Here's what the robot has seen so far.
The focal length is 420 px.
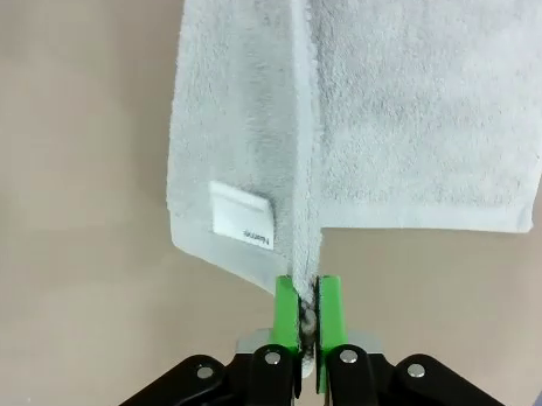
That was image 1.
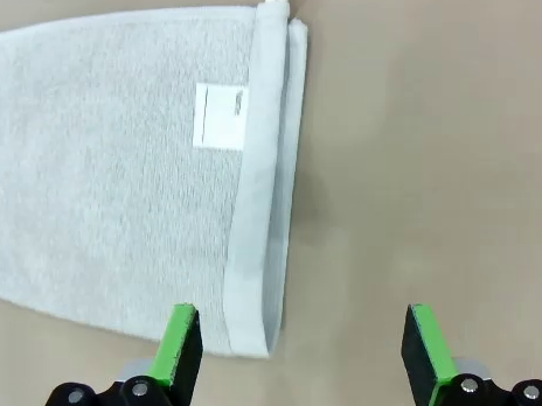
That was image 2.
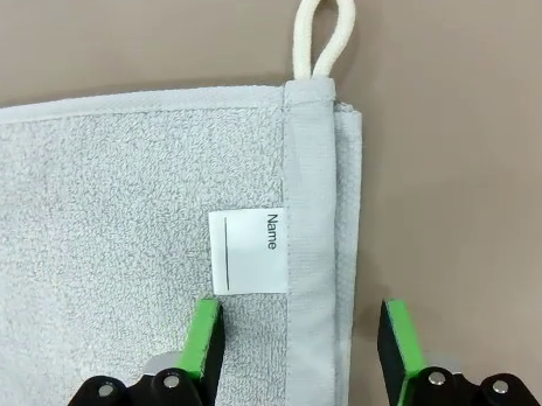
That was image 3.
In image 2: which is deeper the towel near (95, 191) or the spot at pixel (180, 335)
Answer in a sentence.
My answer is the towel near (95, 191).
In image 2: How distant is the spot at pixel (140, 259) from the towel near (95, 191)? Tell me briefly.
About 47 millimetres, straight-line.
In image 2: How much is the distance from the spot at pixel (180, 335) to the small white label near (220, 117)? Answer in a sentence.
The distance is about 121 millimetres.
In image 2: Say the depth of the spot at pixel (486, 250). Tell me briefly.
192 millimetres, roughly.
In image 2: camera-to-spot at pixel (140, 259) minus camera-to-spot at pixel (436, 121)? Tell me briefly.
By about 38 millimetres.
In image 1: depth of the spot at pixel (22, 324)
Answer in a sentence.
I'd estimate 258 millimetres.
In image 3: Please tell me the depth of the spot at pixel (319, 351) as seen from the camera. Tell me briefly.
Approximately 154 millimetres.
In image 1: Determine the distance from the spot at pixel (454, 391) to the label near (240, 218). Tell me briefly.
approx 131 millimetres
